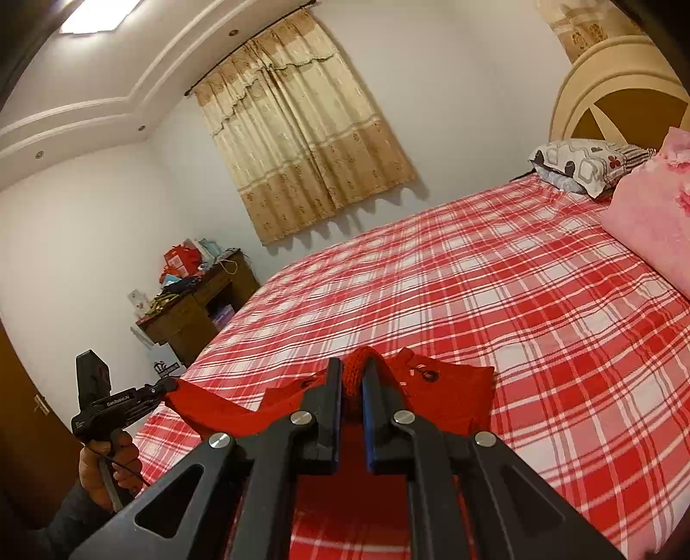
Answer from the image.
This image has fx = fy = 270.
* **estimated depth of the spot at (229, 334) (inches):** 38.8
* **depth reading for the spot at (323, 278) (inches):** 40.7
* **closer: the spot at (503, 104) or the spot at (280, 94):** spot at (503, 104)
